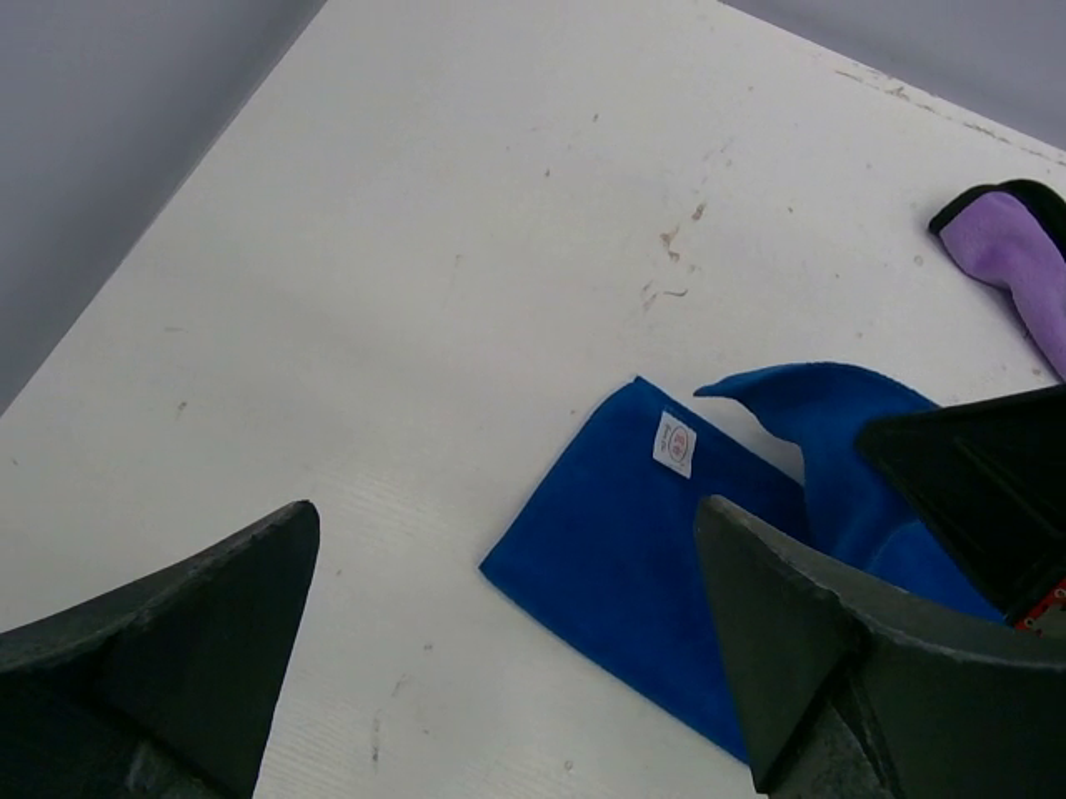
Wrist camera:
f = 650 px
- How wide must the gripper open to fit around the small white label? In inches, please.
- 1.0 inches.
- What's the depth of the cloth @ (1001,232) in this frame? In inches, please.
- 17.2 inches.
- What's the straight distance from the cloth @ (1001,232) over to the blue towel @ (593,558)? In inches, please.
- 14.1 inches.
